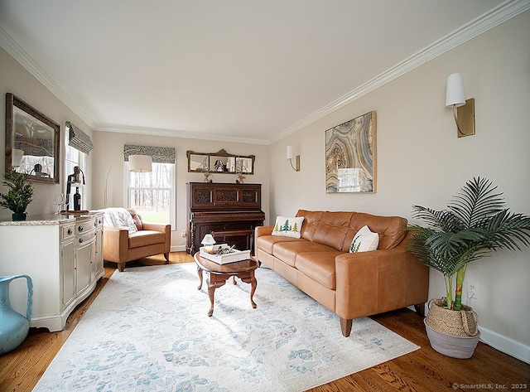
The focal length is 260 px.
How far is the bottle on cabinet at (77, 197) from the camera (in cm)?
316.4
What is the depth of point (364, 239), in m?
2.442
